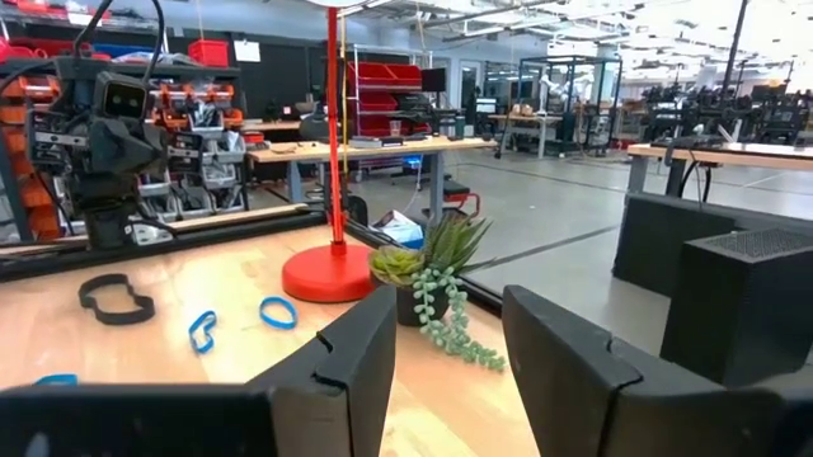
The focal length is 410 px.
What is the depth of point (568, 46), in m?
5.18
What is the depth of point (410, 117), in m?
3.40
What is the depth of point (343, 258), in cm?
57.8
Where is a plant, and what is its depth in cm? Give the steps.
Pixel: (396, 262)
Endpoints: (369, 262), (419, 270)
Apparent size = √((419 - 369)² + (270 - 262)²) = 51 px
Physical size ≈ 5.7 cm
Depth = focal length × physical size / apparent size = 410 × 5.7 / 51 = 45.8 cm
